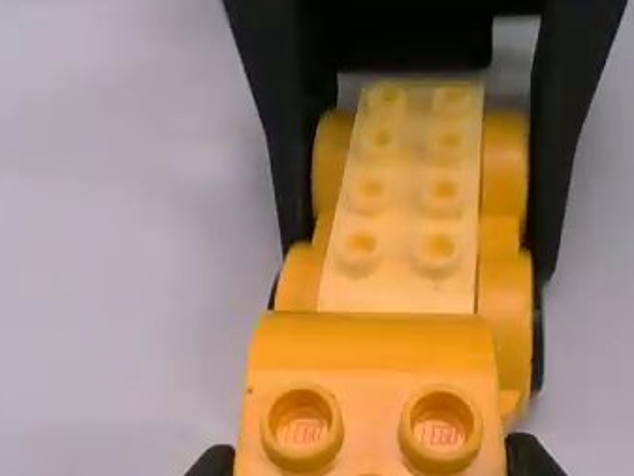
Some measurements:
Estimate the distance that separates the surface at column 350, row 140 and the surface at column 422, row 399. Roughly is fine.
9 cm.

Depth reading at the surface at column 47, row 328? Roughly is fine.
20 cm.

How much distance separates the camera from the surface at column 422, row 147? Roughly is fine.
17 cm.

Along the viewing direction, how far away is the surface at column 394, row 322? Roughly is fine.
10 cm.

